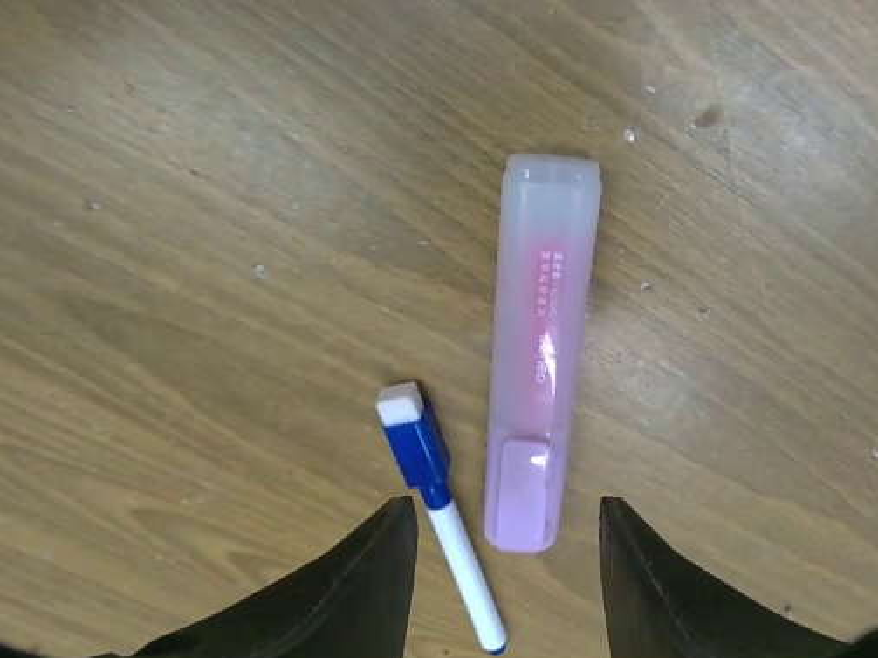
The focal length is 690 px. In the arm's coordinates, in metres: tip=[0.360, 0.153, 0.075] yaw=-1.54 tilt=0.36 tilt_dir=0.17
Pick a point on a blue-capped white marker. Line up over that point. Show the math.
Blue-capped white marker: at (411, 426)
Going straight down, the gripper lands at: (518, 413)
Gap right in the image ≈ -0.031 m
Gap up in the image ≈ -0.007 m
Image right, in the arm's axes = (cos(yaw), sin(yaw)) = (cos(-1.54), sin(-1.54)) = (0.031, -1.000)
Image up, in the arm's axes = (-sin(yaw), cos(yaw)) = (1.000, 0.031)
Move = gap right × image right + gap up × image up = -0.031 × (0.031, -1.000) + (-0.007) × (1.000, 0.031) = (-0.008, 0.031) m
New position = tip + move = (0.360, 0.153) + (-0.008, 0.031) = (0.352, 0.184) m
Length of the move = √((-0.008)² + 0.031²) = 0.032 m
Lined up before the move (within 0.02 m)? 0.032 ≥ 0.02, so no
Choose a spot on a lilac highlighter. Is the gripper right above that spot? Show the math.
Lilac highlighter: at (550, 192)
Going straight down, the gripper lands at: (518, 413)
Gap right in the image ≈ 0.008 m
Gap up in the image ≈ 0.058 m
Image right, in the arm's axes = (cos(yaw), sin(yaw)) = (cos(-1.54), sin(-1.54)) = (0.031, -1.000)
Image up, in the arm's axes = (-sin(yaw), cos(yaw)) = (1.000, 0.031)
Move = gap right × image right + gap up × image up = 0.008 × (0.031, -1.000) + 0.058 × (1.000, 0.031) = (0.058, -0.006) m
New position = tip + move = (0.360, 0.153) + (0.058, -0.006) = (0.418, 0.147) m
Length of the move = √(0.058² + (-0.006)²) = 0.058 m
Lined up (within 0.02 m)? 0.058 ≥ 0.02, so no
